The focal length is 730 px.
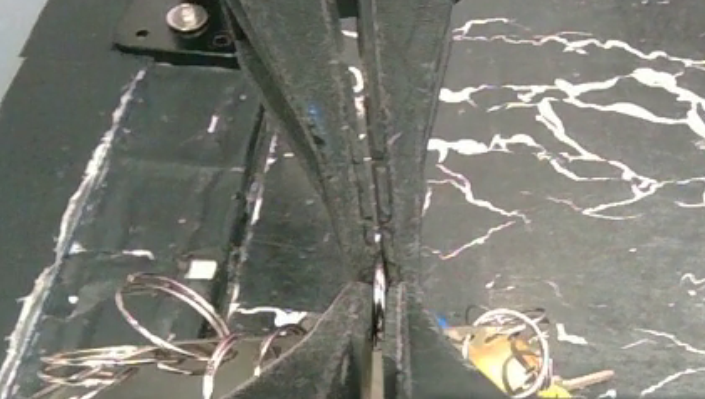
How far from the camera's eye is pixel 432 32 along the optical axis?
0.133 meters

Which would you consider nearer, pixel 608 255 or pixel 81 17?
pixel 608 255

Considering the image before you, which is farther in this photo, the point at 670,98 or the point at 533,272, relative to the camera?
the point at 670,98

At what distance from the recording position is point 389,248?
0.494 ft

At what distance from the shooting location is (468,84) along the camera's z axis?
360 millimetres

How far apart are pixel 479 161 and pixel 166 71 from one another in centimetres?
16.1

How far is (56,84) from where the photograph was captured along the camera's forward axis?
361mm

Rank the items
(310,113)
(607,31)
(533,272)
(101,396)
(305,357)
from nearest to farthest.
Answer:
(305,357) < (310,113) < (101,396) < (533,272) < (607,31)

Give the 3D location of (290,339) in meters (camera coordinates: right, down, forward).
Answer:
(-0.023, 0.054, 0.282)

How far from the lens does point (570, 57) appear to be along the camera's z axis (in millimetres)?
372

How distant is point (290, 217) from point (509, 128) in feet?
0.371

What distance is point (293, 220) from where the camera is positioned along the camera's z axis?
314 millimetres

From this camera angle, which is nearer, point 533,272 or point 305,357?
point 305,357

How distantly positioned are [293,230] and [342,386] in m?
0.219

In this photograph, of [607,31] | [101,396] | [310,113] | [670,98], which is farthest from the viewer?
[607,31]

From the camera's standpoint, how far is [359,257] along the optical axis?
0.151 metres

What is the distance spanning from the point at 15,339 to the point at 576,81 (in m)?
0.276

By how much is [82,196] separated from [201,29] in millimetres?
110

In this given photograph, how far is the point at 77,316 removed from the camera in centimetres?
29.1

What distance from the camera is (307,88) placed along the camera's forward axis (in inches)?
5.36

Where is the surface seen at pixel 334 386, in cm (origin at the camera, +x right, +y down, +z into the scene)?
(-0.2, 2.3, 9.1)

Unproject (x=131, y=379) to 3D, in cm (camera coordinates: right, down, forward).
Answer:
(-8.1, 6.7, 27.6)

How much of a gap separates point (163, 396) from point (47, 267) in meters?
0.075
